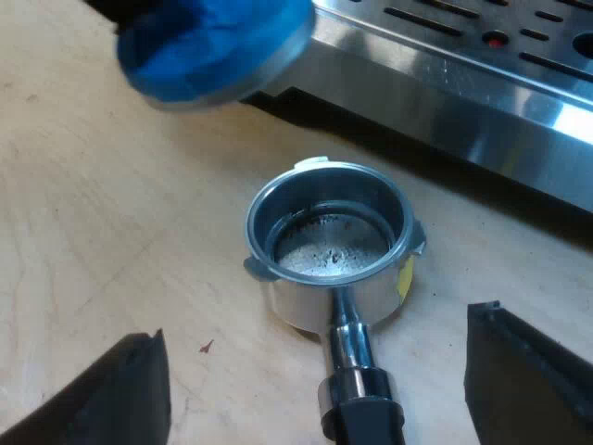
**Question:** So how far away from us is the point at column 209, row 70 in this picture in m? Digits only.
**Answer:** 0.124

**Question:** Estimate the depth separation of the point at column 69, row 152 relative to the point at column 292, row 218. Report lengths in m. Digits only.
**Answer:** 0.060

**Question:** How distant is the point at column 209, row 70 from the point at column 69, row 152 in m? Digits only.
**Answer:** 0.189

**Question:** Quick one: the point at column 393, row 378 nearer the lens than the point at column 541, row 42?
**Answer:** Yep

**Question:** Tell me the distance between the camera and the point at column 21, row 68. Report lengths in m. Digits only.
**Answer:** 0.332

**Question:** Estimate how far from the lens the point at column 457, row 172 is. Report lengths in m. Digits only.
**Answer:** 0.264

**Question:** distance between the point at column 457, row 172 and the point at column 541, row 42 in m? Digits only.
**Answer:** 0.064

